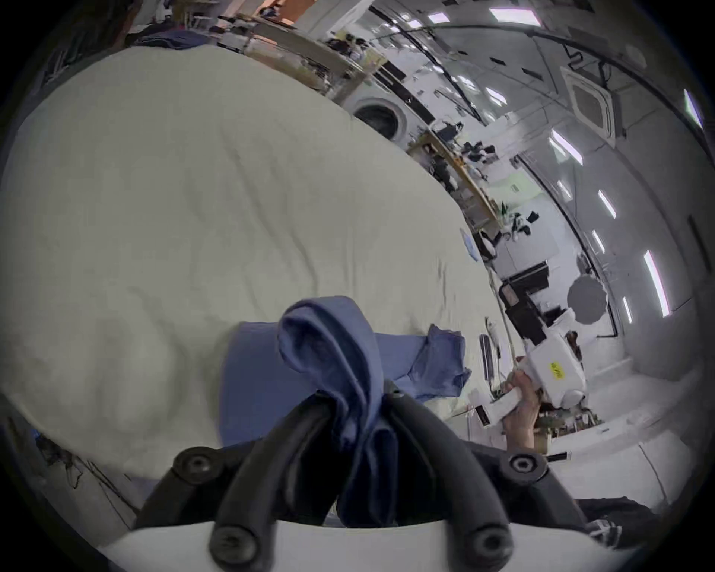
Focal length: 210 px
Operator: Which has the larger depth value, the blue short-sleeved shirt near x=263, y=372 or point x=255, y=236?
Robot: Point x=255, y=236, by depth.
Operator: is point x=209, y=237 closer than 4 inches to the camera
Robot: nope
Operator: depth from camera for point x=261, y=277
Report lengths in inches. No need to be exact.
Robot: Close to 10 inches.
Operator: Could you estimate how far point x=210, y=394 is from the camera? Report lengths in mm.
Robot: Around 164 millimeters.
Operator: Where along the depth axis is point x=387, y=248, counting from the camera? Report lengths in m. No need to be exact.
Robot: 0.53 meters or so.
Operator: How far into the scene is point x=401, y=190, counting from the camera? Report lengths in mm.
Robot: About 826 millimeters from the camera.
